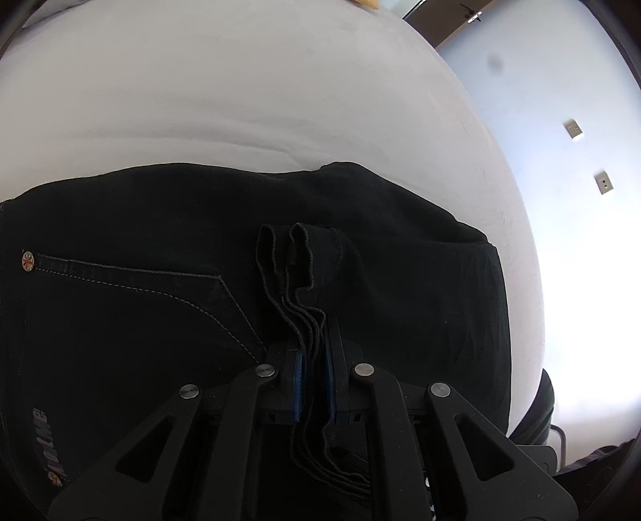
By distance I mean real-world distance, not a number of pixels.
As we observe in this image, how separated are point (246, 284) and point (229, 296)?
0.039ft

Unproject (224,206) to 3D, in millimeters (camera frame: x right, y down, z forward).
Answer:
(-55, -34, 141)

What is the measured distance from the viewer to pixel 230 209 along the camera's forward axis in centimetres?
14.2

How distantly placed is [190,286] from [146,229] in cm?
4.4

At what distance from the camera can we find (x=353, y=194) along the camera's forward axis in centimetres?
18.5

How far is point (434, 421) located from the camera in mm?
62

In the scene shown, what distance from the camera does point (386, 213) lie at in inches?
7.70

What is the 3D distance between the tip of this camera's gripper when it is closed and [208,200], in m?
0.10

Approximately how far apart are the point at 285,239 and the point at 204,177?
2.61 inches

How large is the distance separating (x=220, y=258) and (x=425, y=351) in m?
0.16

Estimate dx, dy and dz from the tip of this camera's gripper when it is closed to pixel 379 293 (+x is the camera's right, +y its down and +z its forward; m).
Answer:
(0.043, -0.015, 0.034)

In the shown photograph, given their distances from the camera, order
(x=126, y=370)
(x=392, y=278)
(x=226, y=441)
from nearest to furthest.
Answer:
1. (x=226, y=441)
2. (x=126, y=370)
3. (x=392, y=278)

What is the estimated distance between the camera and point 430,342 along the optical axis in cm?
17.9

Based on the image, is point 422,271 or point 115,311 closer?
point 115,311

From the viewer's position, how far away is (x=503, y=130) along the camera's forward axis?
1.09 meters

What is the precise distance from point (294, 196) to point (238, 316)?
0.08m

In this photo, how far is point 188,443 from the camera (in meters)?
0.05

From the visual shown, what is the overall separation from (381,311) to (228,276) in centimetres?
10.0

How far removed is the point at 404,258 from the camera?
184 mm

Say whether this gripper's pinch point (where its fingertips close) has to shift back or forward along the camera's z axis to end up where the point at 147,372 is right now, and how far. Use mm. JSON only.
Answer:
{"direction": "back", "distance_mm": 34}

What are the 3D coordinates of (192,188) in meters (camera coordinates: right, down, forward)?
(-0.076, -0.045, 0.135)

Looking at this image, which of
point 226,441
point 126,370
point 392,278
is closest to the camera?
point 226,441

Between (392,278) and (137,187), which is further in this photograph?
(392,278)

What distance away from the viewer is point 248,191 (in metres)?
0.15

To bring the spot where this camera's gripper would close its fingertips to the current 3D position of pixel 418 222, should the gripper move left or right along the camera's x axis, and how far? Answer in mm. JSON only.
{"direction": "right", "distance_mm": 93}

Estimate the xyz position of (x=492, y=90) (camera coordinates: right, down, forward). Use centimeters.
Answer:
(124.1, -122.0, 111.3)

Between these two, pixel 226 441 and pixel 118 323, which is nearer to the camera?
pixel 226 441
